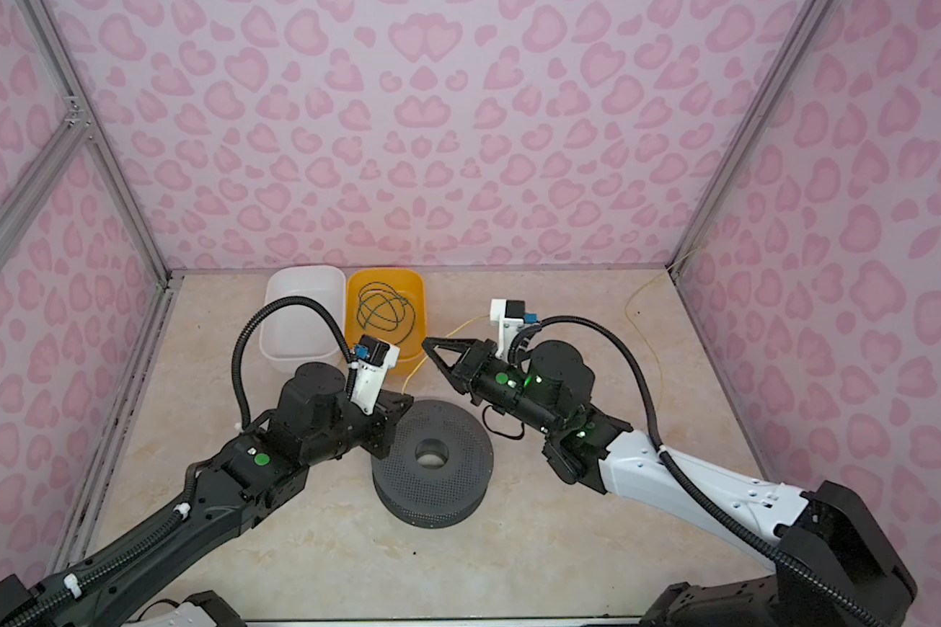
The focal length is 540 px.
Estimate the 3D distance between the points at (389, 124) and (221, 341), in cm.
55.1
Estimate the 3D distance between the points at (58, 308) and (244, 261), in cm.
42.0
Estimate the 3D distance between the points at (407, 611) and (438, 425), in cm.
28.2
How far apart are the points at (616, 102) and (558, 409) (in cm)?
64.2
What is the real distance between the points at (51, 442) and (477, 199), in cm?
90.2
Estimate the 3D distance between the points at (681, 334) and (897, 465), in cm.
43.0
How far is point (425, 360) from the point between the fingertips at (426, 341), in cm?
3.0
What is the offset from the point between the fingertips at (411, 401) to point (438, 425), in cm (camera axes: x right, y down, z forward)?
5.2, 6.5, 15.2
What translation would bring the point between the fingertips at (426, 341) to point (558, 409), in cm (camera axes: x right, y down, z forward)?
14.0, 7.1, -14.5
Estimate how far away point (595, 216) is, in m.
1.16
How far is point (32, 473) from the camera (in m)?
0.84
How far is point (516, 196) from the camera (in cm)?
112.5
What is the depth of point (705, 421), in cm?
99.5
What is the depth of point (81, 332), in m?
0.99
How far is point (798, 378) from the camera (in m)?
0.92
